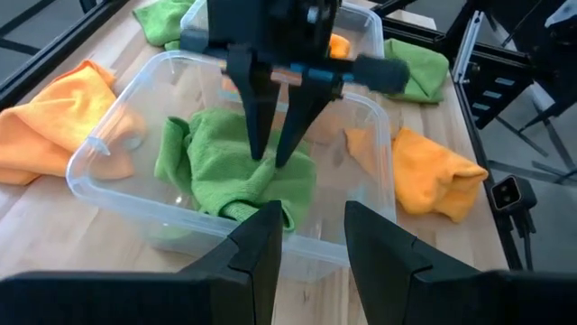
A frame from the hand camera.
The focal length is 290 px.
jaw tip to the green towel at pixel [236, 171] distance (metres) = 0.174
